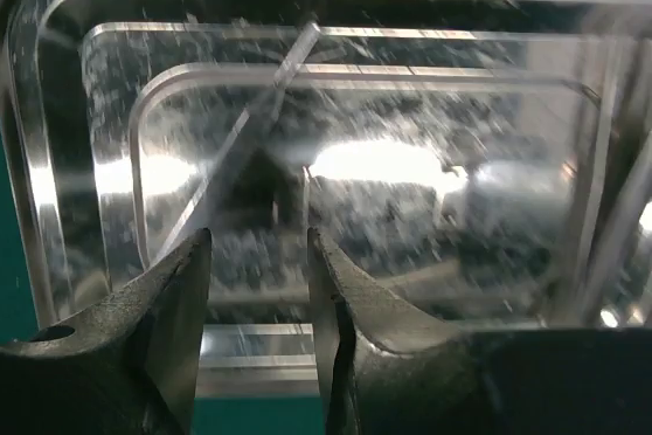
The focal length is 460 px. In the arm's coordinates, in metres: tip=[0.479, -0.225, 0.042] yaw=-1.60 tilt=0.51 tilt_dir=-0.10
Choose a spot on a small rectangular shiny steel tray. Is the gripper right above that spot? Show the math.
Small rectangular shiny steel tray: pixel (458, 102)
Spot straight below the gripper: (260, 203)
Offset right in the image ≈ 0.070 m
Offset up in the image ≈ 0.038 m
Image right, in the arm's axes = (cos(yaw), sin(yaw)) = (cos(-1.60), sin(-1.60)) = (-0.029, -1.000)
Image up, in the arm's axes = (-sin(yaw), cos(yaw)) = (1.000, -0.029)
Move = offset right × image right + offset up × image up = 0.070 × (-0.029, -1.000) + 0.038 × (1.000, -0.029) = (0.036, -0.071) m
Target = tip + move = (0.479, -0.225) + (0.036, -0.071) = (0.515, -0.296) m
Distance to move = √(0.036² + (-0.071)²) = 0.080 m
Lined up (within 0.02 m)? 0.080 ≥ 0.02, so no
